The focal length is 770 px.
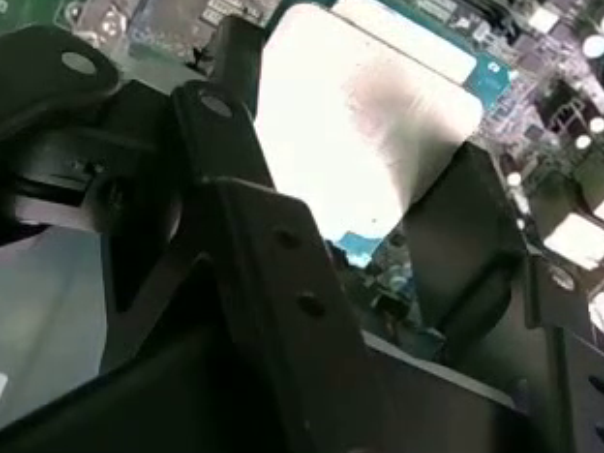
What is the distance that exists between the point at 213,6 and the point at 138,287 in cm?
17.6

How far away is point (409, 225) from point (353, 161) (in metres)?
0.020

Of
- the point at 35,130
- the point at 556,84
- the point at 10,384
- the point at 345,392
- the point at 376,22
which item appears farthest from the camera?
the point at 556,84

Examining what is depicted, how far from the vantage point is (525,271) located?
0.408 feet

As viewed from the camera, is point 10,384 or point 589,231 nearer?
point 10,384

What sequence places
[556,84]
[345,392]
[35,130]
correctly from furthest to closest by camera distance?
[556,84] → [35,130] → [345,392]

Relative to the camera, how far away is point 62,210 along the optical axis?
106 mm

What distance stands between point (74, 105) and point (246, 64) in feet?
0.133

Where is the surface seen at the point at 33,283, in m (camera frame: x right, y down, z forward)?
(-0.090, 0.019, 0.257)

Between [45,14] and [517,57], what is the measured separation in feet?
0.555

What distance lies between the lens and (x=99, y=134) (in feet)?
0.345

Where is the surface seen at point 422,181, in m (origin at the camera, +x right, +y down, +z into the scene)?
(0.025, -0.010, 0.159)

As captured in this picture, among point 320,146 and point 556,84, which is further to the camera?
point 556,84

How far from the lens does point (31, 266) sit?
0.263 metres

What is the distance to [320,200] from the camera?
15.9cm

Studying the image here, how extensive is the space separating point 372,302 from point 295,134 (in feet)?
0.662

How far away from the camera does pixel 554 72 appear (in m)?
0.274

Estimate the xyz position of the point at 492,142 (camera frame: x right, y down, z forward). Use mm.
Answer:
(73, -32, 293)

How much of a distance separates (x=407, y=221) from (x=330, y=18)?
5.0cm

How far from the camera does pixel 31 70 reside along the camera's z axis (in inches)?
3.97

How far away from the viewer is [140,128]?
0.111m

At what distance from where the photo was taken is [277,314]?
0.256 ft

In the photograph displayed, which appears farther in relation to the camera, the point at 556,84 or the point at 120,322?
the point at 556,84
